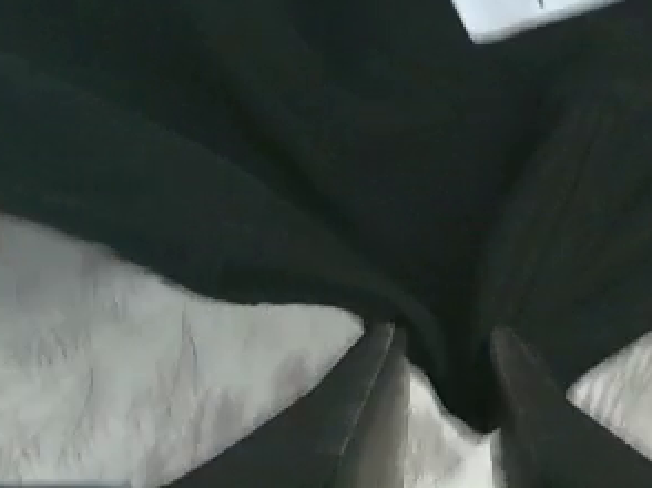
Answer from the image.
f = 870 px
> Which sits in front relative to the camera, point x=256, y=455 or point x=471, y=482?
point x=256, y=455
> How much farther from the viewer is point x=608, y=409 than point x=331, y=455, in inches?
11.5 inches
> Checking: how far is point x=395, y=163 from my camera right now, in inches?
12.1 inches
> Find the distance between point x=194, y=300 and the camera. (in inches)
13.7 inches
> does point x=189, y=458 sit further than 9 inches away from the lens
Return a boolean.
true
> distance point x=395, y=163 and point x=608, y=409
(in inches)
6.4 inches
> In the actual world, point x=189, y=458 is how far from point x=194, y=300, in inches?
2.4 inches
